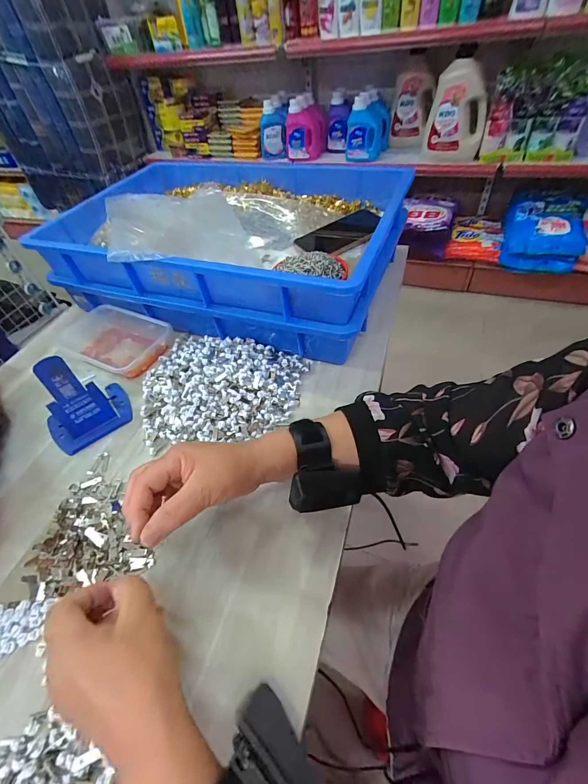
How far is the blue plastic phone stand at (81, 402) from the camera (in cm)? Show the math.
Edges: (54, 355), (102, 438)
Physical span ≈ 12.3 cm
Span in the image = √((102 - 54)² + (438 - 355)²) = 96 px
Focal length ≈ 340 px
Depth = focal length × physical span / span in the image = 340 × 12.3 / 96 = 43.6 cm
